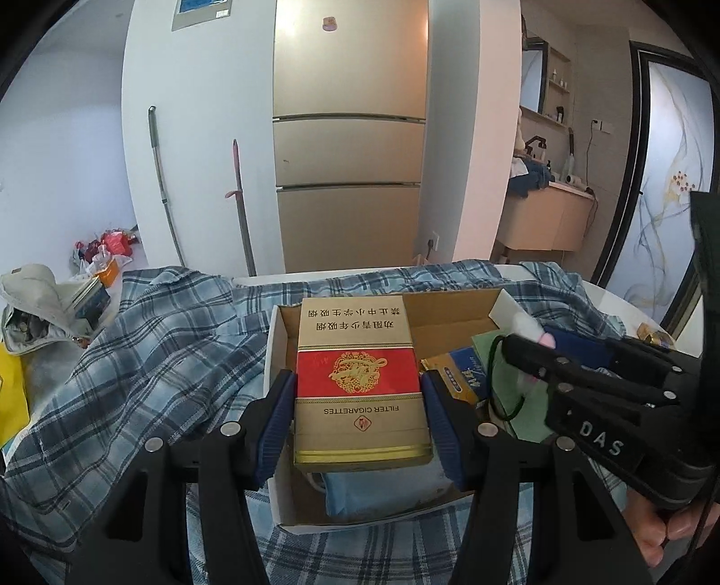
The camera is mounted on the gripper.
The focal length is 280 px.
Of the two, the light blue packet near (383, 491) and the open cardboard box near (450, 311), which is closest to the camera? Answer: Should be the light blue packet.
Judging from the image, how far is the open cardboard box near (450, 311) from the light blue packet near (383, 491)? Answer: It's about 201 mm.
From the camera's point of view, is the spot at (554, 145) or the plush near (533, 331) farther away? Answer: My answer is the spot at (554, 145).
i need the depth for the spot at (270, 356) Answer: 188 mm, roughly.
